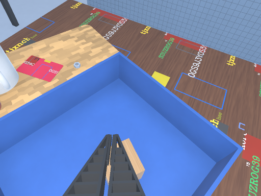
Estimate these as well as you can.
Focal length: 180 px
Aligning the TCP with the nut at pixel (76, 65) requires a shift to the left.
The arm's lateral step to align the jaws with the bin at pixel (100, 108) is 3.6 cm left.
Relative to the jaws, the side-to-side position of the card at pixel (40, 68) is 17.7 cm left.
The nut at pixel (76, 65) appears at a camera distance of 40.7 cm.
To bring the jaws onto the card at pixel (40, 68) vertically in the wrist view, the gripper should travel 0.4 cm up.
